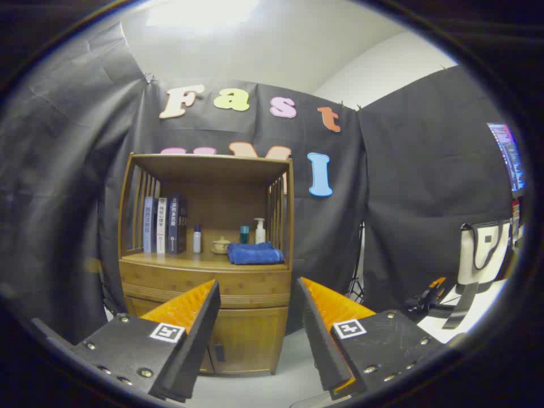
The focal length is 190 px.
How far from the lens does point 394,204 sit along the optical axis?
0.99 m

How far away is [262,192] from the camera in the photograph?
3.069 ft

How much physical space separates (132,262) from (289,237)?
51.0 centimetres

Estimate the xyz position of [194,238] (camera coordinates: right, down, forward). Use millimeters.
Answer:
(-327, 165, 726)

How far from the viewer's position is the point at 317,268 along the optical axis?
1.01 metres

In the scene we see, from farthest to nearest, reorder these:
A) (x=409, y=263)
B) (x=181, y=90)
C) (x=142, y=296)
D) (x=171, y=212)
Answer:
(x=181, y=90)
(x=409, y=263)
(x=171, y=212)
(x=142, y=296)

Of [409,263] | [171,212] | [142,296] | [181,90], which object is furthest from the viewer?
[181,90]

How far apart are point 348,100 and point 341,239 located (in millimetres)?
1530

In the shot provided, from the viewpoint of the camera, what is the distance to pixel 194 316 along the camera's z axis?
0.259 feet

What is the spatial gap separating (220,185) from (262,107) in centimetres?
70.6

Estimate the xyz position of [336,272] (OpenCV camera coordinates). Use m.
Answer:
(0.430, 0.506, 1.081)

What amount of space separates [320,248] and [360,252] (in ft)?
1.37

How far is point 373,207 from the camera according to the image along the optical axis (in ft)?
3.74

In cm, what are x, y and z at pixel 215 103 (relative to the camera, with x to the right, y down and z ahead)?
(-36.0, -77.2, 101.9)

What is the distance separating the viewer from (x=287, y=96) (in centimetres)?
118.0

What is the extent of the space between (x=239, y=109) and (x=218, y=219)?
2.685 feet

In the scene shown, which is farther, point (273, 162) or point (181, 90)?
point (181, 90)

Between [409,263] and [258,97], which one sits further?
[258,97]

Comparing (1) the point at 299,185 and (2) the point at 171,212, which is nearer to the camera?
(2) the point at 171,212

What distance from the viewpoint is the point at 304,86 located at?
1.84 m

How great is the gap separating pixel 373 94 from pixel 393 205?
1.12m

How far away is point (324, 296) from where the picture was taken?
108 mm

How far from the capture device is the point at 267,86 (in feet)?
3.80
